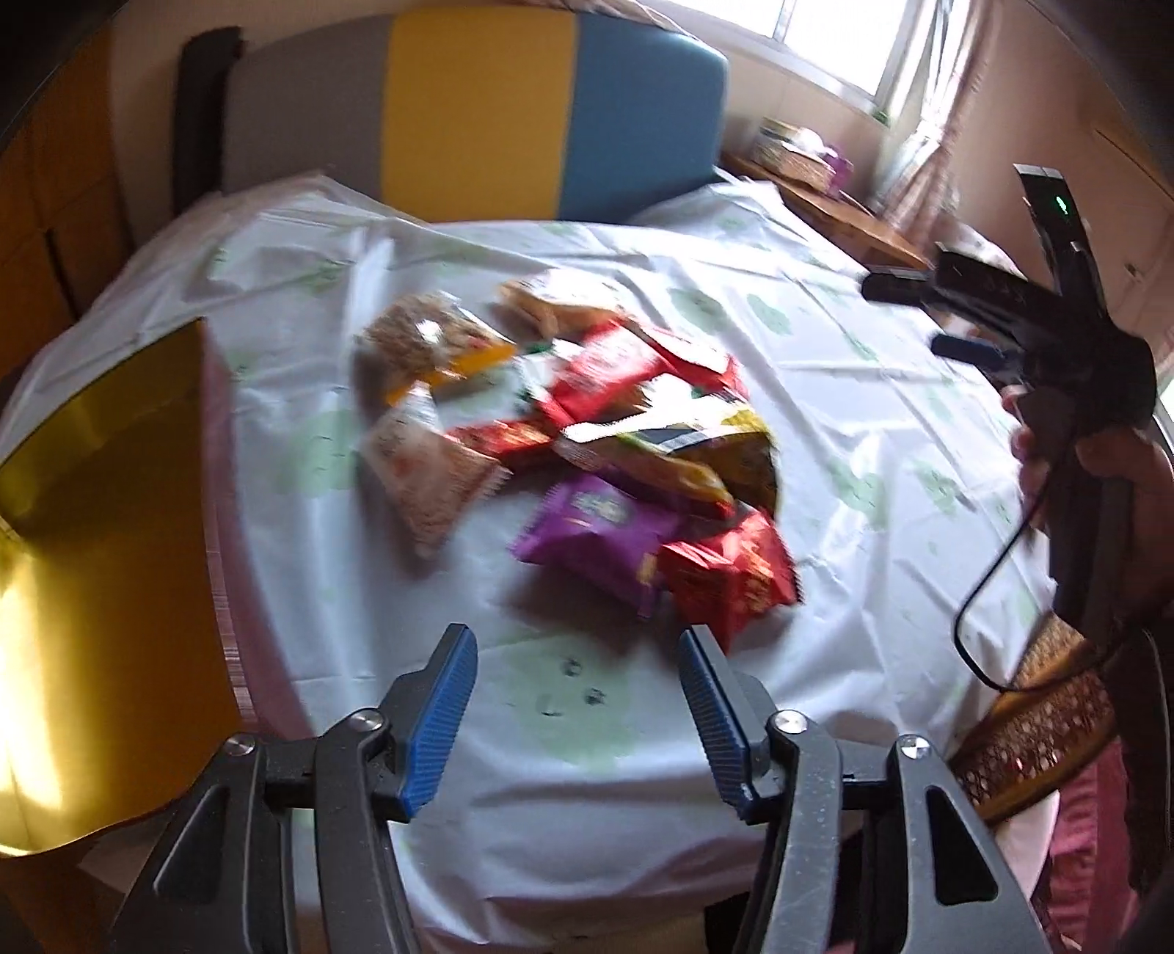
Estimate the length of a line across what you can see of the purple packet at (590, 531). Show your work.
Physical size ~ 5.3 cm
Edge pixels: (538, 508), (656, 561)
Size in pixels = sqrt((656 - 538)**2 + (561 - 508)**2) = 129 px
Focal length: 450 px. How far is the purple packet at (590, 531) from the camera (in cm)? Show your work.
Distance = focal length * physical size / size in pixels = 450 * 5.3 / 129 = 18.5 cm
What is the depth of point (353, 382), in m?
0.238
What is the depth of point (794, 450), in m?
0.273
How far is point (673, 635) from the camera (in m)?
0.185
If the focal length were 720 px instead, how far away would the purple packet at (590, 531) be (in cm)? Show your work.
Distance = focal length * physical size / size in pixels = 720 * 5.3 / 129 = 29.6 cm
